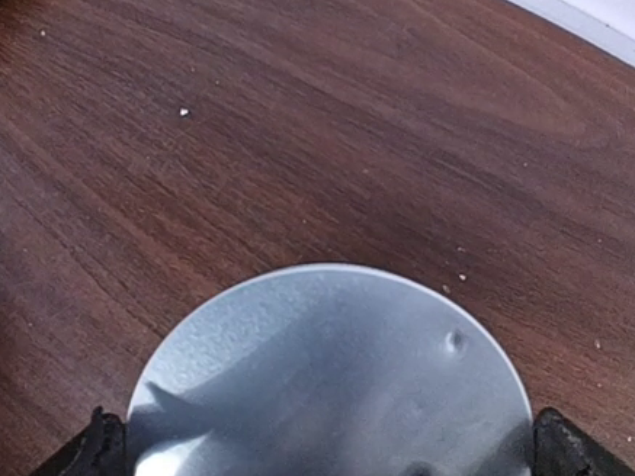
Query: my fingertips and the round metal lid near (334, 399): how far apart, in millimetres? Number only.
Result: 13
